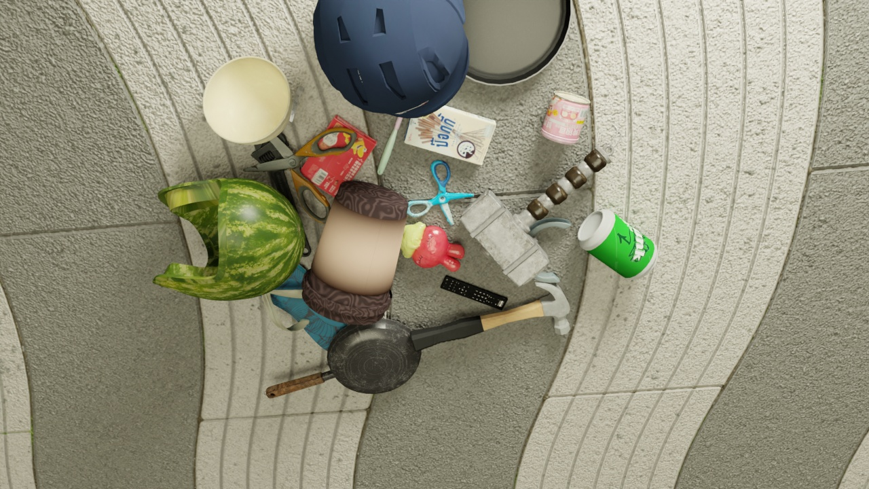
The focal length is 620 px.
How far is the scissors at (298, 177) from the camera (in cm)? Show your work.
Opposite edges: (248, 168), (324, 222)
True span across the view ≈ 17.1 cm
Span in pixels = √((324 - 248)² + (222 - 168)²) = 93 px
Depth = focal length × true span / span in pixels = 620 × 17.1 / 93 = 114.0 cm
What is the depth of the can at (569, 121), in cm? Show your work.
Opposite edges: (573, 93), (556, 142)
True span across the view ≈ 9.0 cm
Span in pixels = √((573 - 556)² + (142 - 93)²) = 52 px
Depth = focal length × true span / span in pixels = 620 × 9.0 / 52 = 107.3 cm
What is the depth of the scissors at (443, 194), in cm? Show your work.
Opposite edges: (445, 162), (412, 217)
True span across the view ≈ 12.2 cm
Span in pixels = √((445 - 412)² + (217 - 162)²) = 64 px
Depth = focal length × true span / span in pixels = 620 × 12.2 / 64 = 118.2 cm
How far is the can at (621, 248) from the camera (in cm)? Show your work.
Opposite edges: (584, 220), (651, 268)
True span across the view ≈ 15.6 cm
Span in pixels = √((651 - 584)² + (268 - 220)²) = 82 px
Depth = focal length × true span / span in pixels = 620 × 15.6 / 82 = 118.0 cm
